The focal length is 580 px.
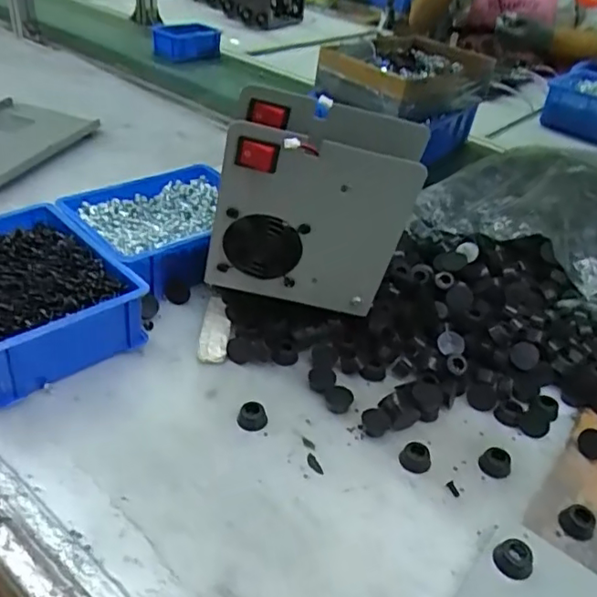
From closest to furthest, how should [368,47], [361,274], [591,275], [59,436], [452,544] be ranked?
[452,544]
[59,436]
[361,274]
[591,275]
[368,47]

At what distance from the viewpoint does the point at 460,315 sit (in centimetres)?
56.0

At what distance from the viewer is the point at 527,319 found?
1.840ft

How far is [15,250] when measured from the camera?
539 millimetres

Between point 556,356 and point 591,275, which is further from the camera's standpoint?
point 591,275

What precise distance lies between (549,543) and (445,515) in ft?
0.232

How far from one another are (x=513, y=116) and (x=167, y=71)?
0.770 m

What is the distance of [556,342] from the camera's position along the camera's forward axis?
551 mm

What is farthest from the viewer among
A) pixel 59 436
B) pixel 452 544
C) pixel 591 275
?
pixel 591 275

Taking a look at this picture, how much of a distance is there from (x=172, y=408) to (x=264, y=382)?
0.082m

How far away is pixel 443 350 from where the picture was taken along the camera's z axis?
1.770 feet

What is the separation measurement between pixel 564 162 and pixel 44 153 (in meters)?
0.718

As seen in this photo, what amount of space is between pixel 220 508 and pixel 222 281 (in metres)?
0.202

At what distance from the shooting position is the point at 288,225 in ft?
1.622

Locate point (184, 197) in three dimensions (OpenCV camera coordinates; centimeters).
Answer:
(-13.5, -12.0, 69.0)

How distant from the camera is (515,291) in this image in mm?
580

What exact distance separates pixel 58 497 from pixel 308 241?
0.274 metres

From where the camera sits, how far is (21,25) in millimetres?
1131

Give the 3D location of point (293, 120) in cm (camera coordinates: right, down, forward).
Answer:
(-0.4, -14.1, 46.3)

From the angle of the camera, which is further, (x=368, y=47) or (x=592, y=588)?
(x=368, y=47)

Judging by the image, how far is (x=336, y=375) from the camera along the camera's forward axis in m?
0.524

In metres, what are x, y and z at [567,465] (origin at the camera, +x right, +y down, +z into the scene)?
(0.219, 0.136, 0.474)
